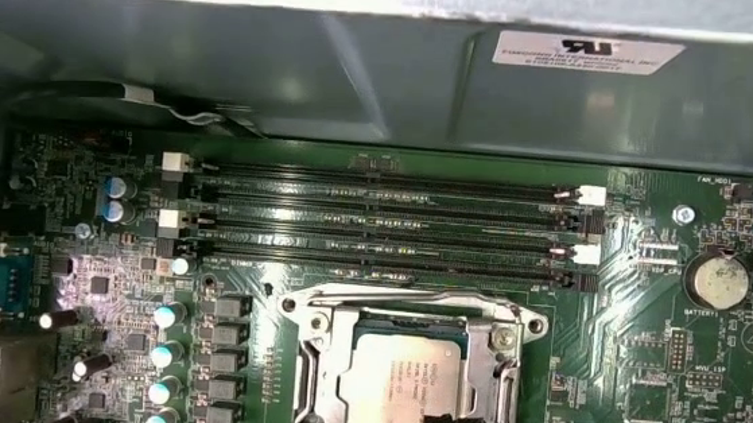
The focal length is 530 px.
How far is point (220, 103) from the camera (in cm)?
17.2
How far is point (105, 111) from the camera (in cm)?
18.1
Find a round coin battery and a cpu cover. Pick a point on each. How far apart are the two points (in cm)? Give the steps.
Round coin battery: pixel (722, 282), depth ~ 19.5 cm
Cpu cover: pixel (322, 368), depth ~ 19.8 cm
Gap across the image ~ 15.1 cm
Depth gap = 19.8 - 19.5 = 0.3 cm
Straight-line distance = sqrt(gap across the image**2 + depth gap**2) = sqrt(15.1**2 + 0.3**2) = 15.1 cm
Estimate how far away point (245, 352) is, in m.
0.204
